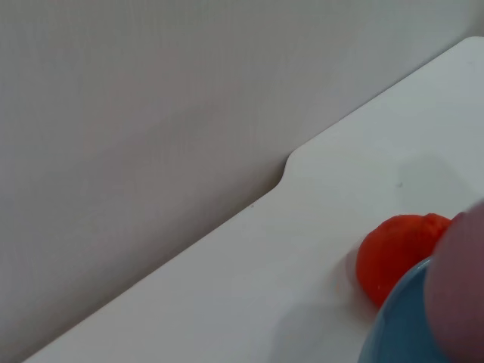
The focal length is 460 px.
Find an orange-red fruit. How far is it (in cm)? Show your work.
Pixel: (404, 240)
Edges: (361, 284), (428, 214)
Apparent size = √((428 − 361)² + (284 − 214)²) = 97 px
Real size ≈ 6.9 cm
Distance from the camera = focal length × real size / apparent size = 460 × 6.9 / 97 = 32.7 cm
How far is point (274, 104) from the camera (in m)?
0.40
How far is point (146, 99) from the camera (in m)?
0.30
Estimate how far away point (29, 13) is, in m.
0.22
